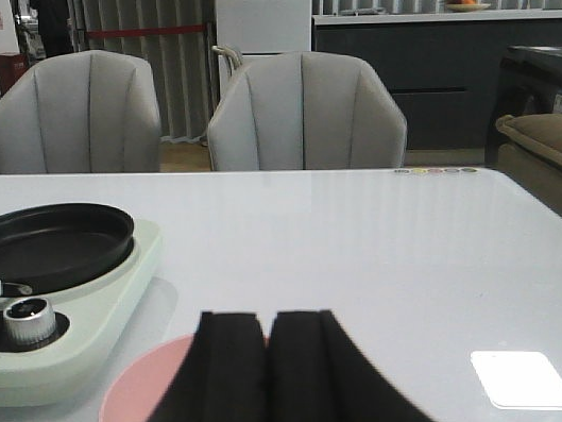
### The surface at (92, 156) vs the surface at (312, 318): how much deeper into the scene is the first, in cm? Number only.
136.3

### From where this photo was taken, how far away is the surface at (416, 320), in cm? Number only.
49.5

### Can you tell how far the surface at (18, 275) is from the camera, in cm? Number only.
46.5

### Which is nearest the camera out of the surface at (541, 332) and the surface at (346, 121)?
surface at (541, 332)

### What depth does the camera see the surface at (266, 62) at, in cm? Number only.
132.1

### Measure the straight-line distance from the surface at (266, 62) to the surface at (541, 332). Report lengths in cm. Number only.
100.7

